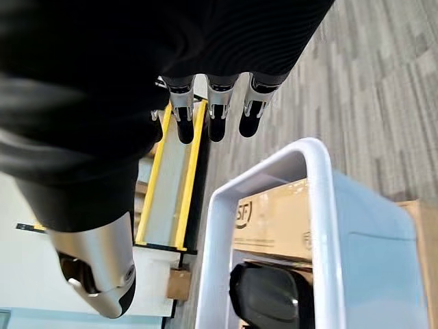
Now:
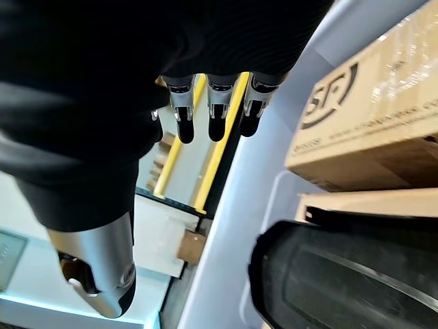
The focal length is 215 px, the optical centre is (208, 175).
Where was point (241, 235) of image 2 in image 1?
[211, 283]
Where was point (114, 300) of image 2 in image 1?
on the gripper
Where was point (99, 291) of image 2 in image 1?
on the gripper
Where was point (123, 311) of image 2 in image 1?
on the gripper
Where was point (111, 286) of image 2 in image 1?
on the gripper
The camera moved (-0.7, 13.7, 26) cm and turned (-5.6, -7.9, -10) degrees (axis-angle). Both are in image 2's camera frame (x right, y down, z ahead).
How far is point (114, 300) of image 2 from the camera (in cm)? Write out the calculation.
Same point in image 1: it moves with the camera, so can't triangulate
Estimated depth ≈ 9.0 cm
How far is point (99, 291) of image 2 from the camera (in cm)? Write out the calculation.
Same point in image 1: it moves with the camera, so can't triangulate
Estimated depth ≈ 8.4 cm
